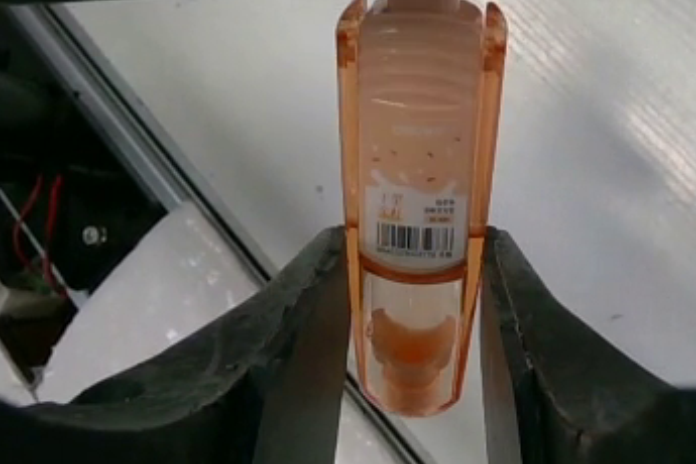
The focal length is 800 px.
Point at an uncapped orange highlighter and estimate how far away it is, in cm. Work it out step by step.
Position in the image: (422, 176)
Edges: (343, 201), (489, 201)
Apparent span = 489 - 343 = 146 px
Real span ≈ 2.5 cm
Depth = focal length * real span / apparent span = 800 * 2.5 / 146 = 13.7 cm
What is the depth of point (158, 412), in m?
0.07
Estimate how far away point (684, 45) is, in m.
0.36
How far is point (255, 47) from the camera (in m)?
0.44
